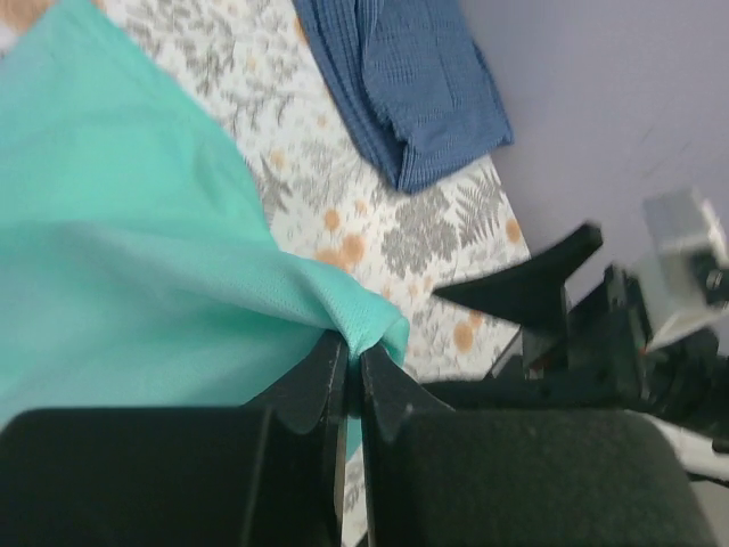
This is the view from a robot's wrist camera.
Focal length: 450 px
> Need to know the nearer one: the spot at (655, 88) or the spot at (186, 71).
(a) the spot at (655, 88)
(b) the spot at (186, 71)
b
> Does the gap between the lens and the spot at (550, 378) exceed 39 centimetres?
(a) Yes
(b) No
b
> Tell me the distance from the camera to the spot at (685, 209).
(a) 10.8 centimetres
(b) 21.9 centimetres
b
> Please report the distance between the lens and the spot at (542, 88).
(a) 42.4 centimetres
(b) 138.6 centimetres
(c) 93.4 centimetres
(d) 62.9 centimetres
d
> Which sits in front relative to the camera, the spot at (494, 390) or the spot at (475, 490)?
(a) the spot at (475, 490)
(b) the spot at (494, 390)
a
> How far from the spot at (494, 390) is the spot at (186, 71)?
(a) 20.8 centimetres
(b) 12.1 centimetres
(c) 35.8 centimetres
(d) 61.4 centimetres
c
